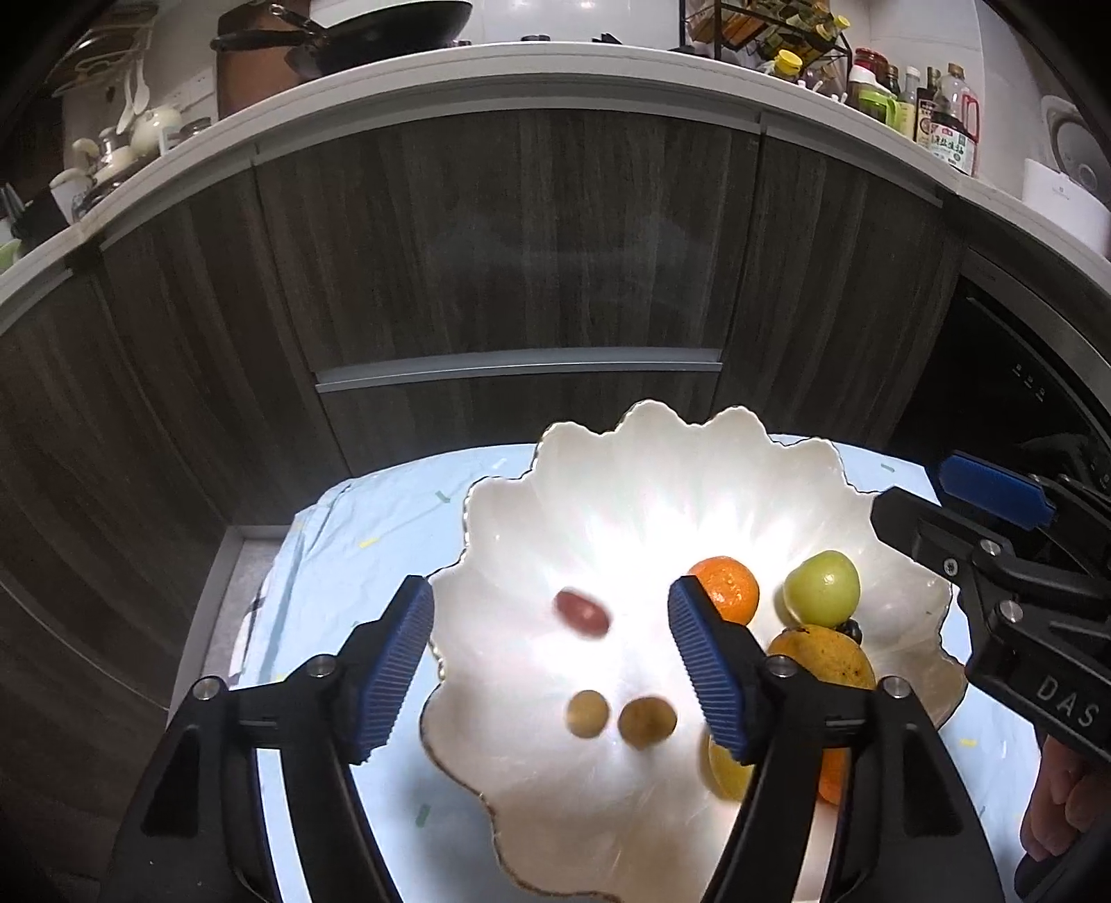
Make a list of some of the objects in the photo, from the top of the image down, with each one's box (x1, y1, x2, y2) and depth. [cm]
- white scalloped bowl: [421, 401, 965, 903]; 19.7 cm
- green apple: [783, 550, 860, 629]; 19.0 cm
- orange fruit: [688, 556, 760, 624]; 20.2 cm
- red date: [554, 589, 610, 638]; 21.5 cm
- small brown fruit: [565, 690, 610, 738]; 18.0 cm
- yellow lemon: [707, 732, 754, 802]; 14.3 cm

